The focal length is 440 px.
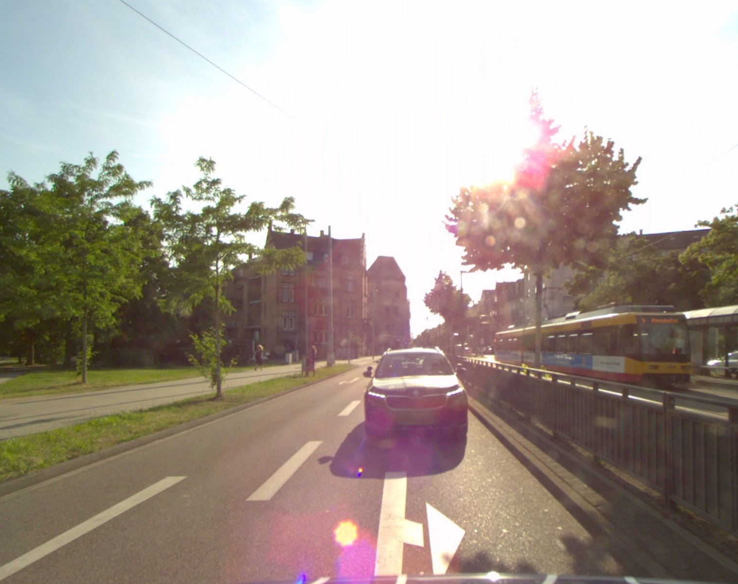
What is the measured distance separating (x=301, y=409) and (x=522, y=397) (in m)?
6.92

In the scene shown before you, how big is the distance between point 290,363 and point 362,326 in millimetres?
26256

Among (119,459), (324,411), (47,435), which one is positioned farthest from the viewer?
(324,411)

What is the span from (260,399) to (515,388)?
29.0 feet

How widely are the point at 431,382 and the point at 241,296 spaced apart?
228ft

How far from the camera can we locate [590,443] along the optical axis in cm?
462

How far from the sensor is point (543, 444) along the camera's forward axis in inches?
246

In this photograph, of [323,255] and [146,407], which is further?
[323,255]

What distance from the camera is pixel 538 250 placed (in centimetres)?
829

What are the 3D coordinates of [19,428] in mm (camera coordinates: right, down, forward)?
(-7109, 2844, 9386)

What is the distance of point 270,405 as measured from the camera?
45.9 ft

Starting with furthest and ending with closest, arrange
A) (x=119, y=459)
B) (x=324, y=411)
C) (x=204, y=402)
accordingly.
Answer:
1. (x=204, y=402)
2. (x=324, y=411)
3. (x=119, y=459)

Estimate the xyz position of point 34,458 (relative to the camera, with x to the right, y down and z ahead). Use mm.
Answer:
(-5097, 2570, 6956)

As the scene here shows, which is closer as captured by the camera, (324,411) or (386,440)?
(386,440)

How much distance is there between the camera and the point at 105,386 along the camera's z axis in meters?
17.9

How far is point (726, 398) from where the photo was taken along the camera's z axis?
514 inches

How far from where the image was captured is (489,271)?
9.25 m

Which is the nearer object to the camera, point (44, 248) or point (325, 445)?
point (325, 445)

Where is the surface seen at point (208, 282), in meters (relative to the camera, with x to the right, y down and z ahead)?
(-4.48, -0.20, 13.21)

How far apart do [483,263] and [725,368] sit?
1552 centimetres

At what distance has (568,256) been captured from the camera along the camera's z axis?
8397mm

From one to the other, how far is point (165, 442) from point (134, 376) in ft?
56.4

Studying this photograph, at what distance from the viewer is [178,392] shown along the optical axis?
1630cm
